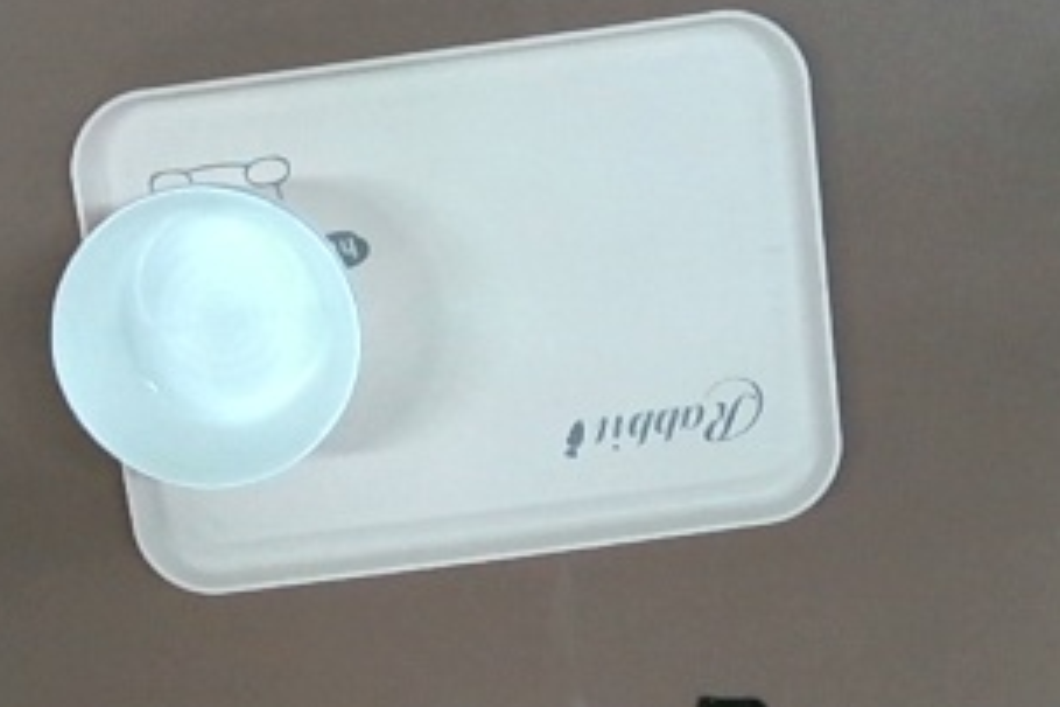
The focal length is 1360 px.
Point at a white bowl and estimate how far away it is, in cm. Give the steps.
Position in the image: (208, 313)
Opposite edges: (54, 339), (358, 339)
Size in the image = 358 - 54 = 304 px
Real size ≈ 12.1 cm
Depth = focal length · real size / size in the image = 1360 · 12.1 / 304 = 54.1 cm
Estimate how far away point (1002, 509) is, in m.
0.59
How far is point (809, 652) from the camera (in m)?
0.60
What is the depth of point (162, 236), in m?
0.55
